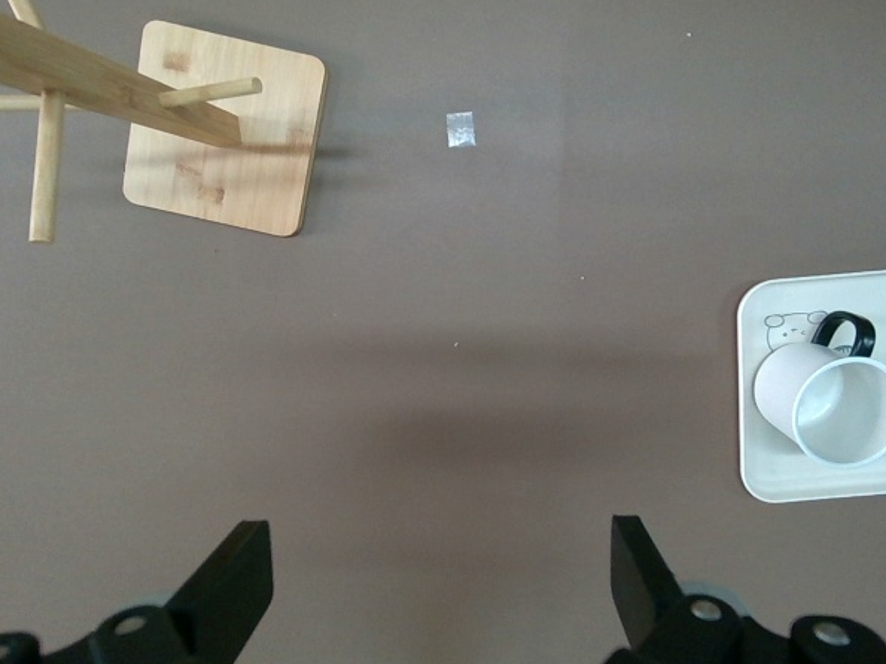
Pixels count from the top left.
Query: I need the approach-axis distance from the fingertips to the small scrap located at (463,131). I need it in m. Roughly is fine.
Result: about 0.37 metres
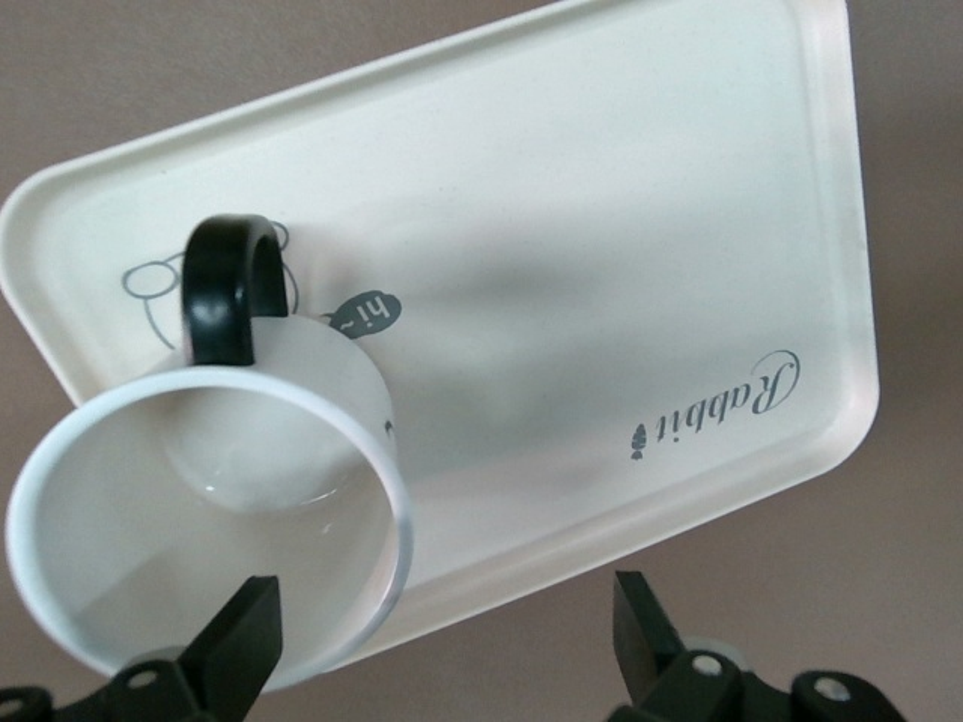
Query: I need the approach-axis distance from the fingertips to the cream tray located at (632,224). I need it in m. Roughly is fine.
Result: about 0.08 metres
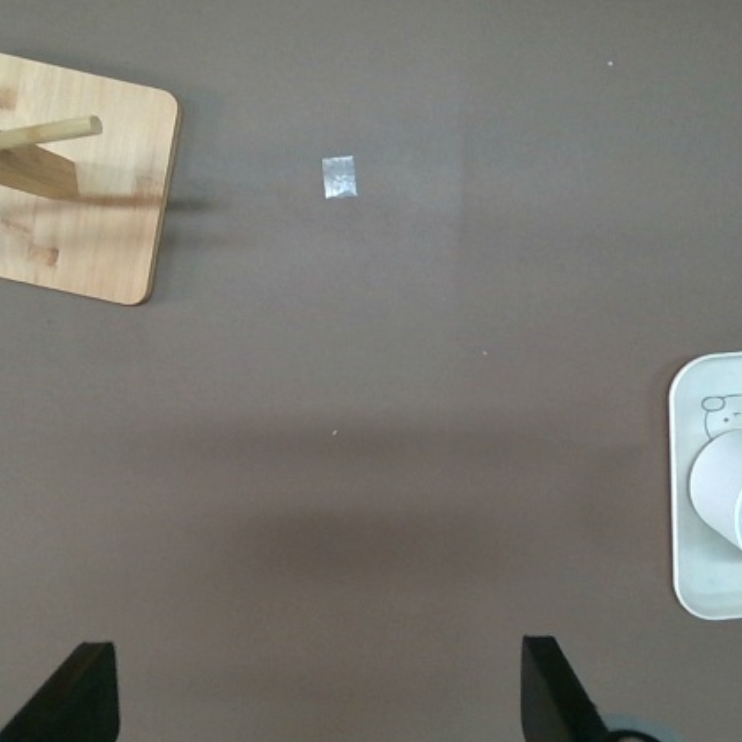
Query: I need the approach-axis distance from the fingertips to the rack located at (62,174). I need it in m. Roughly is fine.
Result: about 0.34 metres
